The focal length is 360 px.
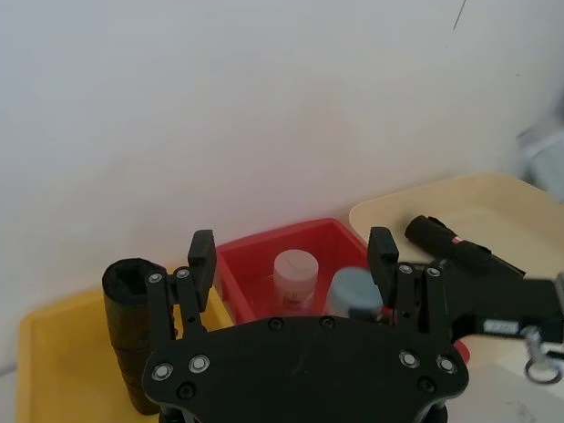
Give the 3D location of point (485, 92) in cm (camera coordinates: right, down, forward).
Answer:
(33.1, -19.4, 57.8)

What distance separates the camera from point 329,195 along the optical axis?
51.2cm

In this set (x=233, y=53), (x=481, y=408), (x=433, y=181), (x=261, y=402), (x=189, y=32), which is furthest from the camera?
(x=433, y=181)

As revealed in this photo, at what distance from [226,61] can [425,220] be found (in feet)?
1.379

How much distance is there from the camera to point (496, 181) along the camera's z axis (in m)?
0.678

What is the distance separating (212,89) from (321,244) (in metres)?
0.272

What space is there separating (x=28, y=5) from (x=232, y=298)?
0.300 m

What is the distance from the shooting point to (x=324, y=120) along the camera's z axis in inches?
17.09

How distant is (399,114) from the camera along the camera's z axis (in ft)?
1.642

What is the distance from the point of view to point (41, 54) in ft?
0.814

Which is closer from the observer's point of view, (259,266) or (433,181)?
(259,266)

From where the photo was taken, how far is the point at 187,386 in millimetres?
103

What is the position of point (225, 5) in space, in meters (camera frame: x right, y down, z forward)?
(-0.048, -0.175, 0.303)

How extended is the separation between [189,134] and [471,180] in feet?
1.780

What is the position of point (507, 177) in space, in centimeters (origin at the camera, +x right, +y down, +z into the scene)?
(42.0, -6.4, 66.3)

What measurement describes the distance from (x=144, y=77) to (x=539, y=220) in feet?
2.207

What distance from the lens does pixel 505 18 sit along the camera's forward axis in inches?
19.80

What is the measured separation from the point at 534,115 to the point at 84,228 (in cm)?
81.8

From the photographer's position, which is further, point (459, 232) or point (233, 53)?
point (459, 232)

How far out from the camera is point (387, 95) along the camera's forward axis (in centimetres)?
46.8

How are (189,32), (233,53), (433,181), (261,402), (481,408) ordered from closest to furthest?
(261,402)
(189,32)
(233,53)
(481,408)
(433,181)

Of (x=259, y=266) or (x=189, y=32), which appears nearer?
(x=189, y=32)

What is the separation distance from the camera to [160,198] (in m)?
0.356
